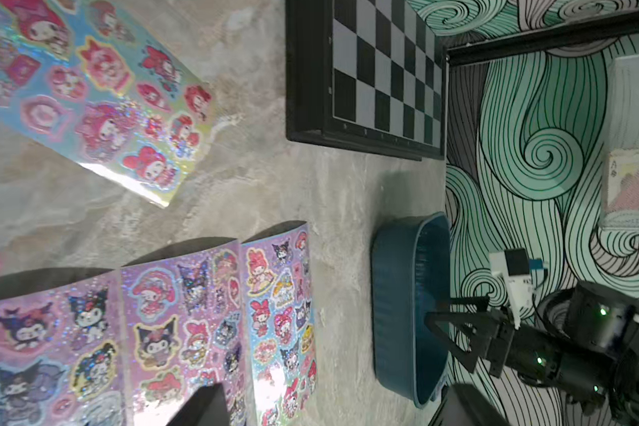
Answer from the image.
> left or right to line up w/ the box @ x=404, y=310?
From what I can see, right.
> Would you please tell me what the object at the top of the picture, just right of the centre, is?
It is a checkered game board, like a chessboard.
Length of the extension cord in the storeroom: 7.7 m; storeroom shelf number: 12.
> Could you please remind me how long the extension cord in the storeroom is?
The extension cord in the storeroom is 7.7 m long.
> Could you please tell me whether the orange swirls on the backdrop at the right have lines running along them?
Yes, but the swirls are green, not orange.
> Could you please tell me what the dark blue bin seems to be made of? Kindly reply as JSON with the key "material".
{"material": "plastic"}
